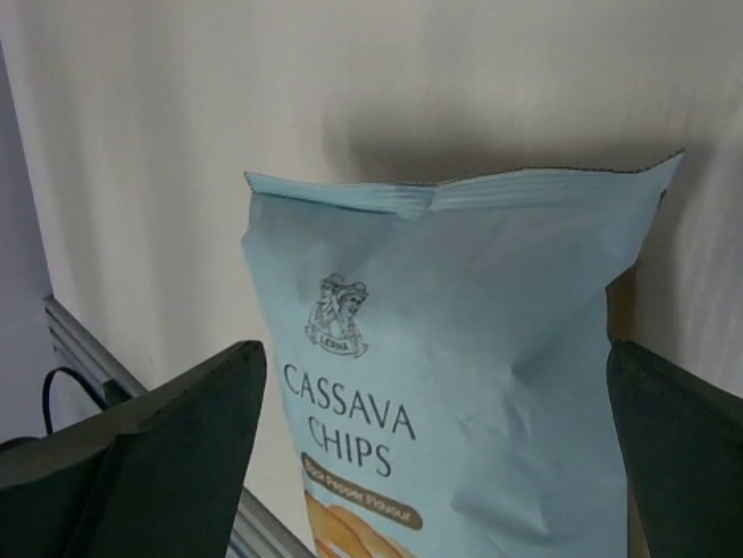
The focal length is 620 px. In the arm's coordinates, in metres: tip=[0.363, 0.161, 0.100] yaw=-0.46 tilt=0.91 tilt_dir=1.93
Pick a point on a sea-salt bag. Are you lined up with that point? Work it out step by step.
Sea-salt bag: at (437, 318)
Going straight down, the gripper lands at: (498, 321)
Error right in the picture ~ -0.019 m
Error up in the picture ~ -0.003 m
Picture right, in the arm's axes = (cos(yaw), sin(yaw)) = (cos(-0.46), sin(-0.46)) = (0.896, -0.444)
Picture up, in the arm's axes = (-sin(yaw), cos(yaw)) = (0.444, 0.896)
Move = error right * picture right + error up * picture up = -0.019 * (0.896, -0.444) + (-0.003) * (0.444, 0.896) = (-0.018, 0.006) m
New position = tip + move = (0.363, 0.161) + (-0.018, 0.006) = (0.345, 0.167) m
Distance to move = sqrt((-0.018)**2 + 0.006**2) = 0.019 m
Lined up (within 0.02 m)? 0.019 < 0.02, so yes
